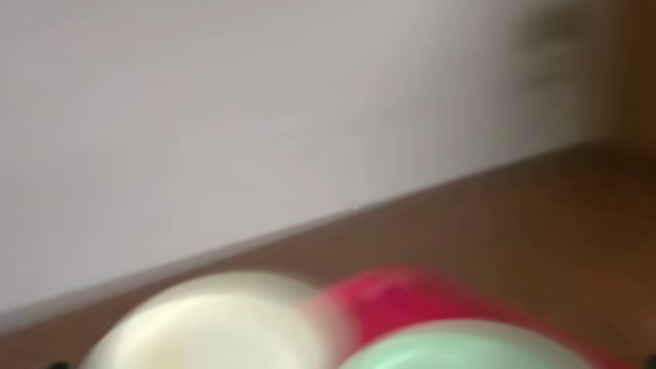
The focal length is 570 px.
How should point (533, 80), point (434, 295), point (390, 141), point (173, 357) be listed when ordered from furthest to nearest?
point (533, 80) → point (390, 141) → point (434, 295) → point (173, 357)

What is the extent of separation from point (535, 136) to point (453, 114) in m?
0.23

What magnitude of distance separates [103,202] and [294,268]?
217mm

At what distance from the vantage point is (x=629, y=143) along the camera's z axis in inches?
39.79

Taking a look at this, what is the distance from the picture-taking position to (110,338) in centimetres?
45.7

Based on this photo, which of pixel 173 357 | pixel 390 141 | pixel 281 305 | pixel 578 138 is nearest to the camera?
pixel 173 357

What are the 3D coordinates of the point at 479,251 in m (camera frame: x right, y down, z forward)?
(0.174, 0.077, 0.639)

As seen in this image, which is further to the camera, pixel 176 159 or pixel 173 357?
pixel 176 159

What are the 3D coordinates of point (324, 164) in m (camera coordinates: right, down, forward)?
(-0.004, -0.027, 0.768)

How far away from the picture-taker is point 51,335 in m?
0.55

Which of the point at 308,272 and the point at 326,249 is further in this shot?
the point at 326,249

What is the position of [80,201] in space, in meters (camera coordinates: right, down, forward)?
(-0.257, 0.017, 0.603)

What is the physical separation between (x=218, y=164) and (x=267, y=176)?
6.9cm

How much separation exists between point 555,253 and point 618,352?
18.8 cm

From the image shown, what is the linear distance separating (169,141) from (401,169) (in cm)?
35.6

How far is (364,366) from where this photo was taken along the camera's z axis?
0.44 metres

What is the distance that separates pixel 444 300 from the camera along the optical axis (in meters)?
0.54

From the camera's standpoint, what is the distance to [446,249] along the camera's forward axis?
25.48 inches

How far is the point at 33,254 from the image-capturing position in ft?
1.93

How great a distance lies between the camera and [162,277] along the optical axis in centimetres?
63.9

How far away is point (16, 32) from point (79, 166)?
0.455ft

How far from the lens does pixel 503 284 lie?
0.56 metres

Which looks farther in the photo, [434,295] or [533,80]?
[533,80]
